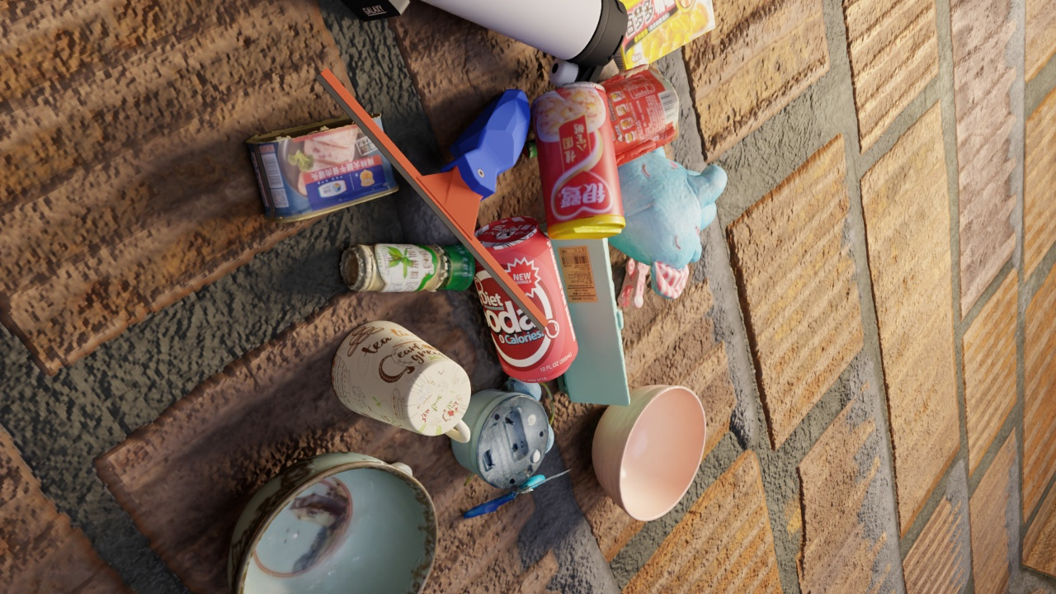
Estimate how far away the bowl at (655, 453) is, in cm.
84.2
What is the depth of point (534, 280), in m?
0.651
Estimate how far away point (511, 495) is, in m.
0.710
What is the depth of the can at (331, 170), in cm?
54.9
